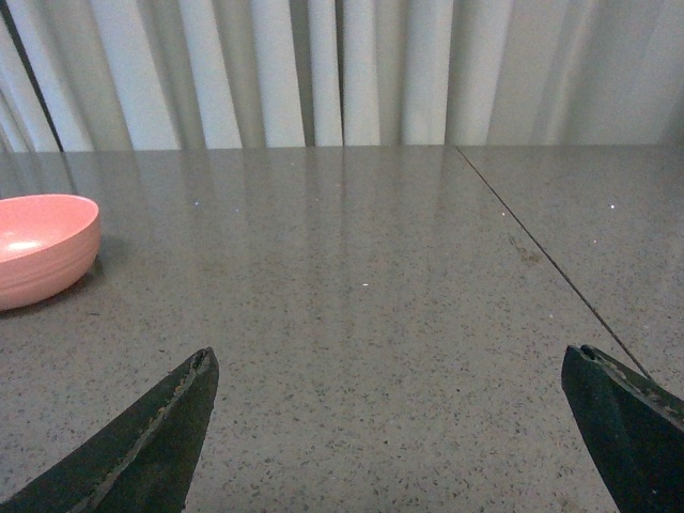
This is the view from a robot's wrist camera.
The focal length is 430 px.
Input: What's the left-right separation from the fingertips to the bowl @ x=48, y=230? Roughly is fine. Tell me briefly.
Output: Should be 279 millimeters to the left.
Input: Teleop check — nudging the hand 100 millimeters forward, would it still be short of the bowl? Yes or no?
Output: yes
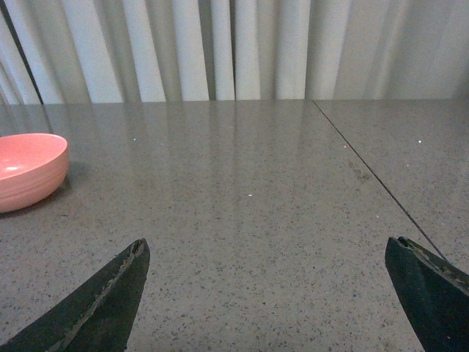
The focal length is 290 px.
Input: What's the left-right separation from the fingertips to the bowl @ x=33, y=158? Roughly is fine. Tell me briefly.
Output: Should be 279 millimeters to the left.
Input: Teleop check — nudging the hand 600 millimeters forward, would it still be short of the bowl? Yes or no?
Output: no
